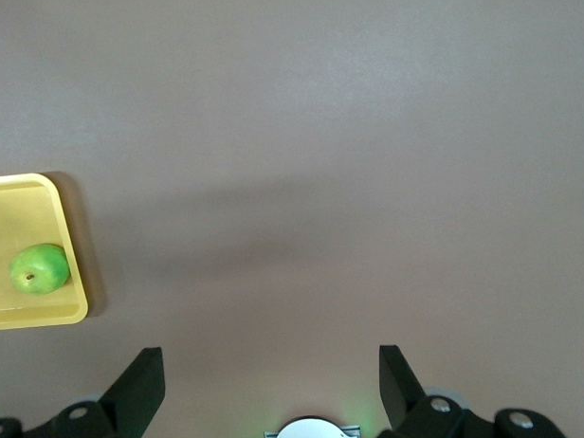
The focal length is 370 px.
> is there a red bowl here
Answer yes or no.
no
> Estimate the distance from the camera to the point at x=367, y=261. In centimetres, please.
approx. 61.2 cm
> Find an apple and give the pixel.
x=40, y=269
> What is the true 3D distance from the point at x=119, y=316 to the point at x=94, y=72 (centimetres)?
approx. 41.5 cm
